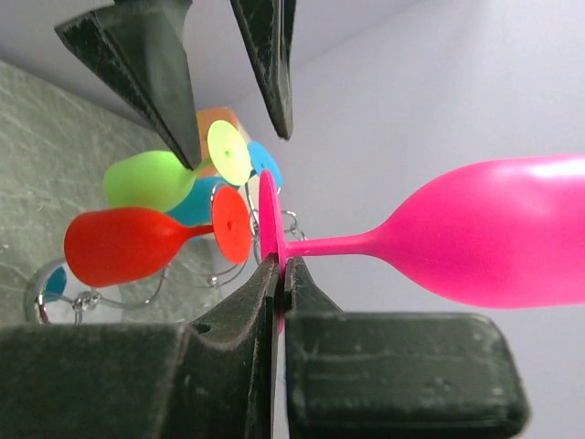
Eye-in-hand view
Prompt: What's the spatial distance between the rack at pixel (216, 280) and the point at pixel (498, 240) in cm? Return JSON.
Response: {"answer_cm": 81.1}

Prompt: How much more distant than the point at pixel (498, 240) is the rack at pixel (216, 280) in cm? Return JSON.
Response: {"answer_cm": 74.0}

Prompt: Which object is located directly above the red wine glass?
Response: The green wine glass

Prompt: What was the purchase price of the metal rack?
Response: The price of the metal rack cannot be determined from the photo.

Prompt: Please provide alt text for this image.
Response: A black gripper holds a bright pink wine glass near a metal rack of colorful glasses.

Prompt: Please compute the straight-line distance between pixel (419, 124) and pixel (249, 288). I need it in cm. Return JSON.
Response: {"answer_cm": 76.5}

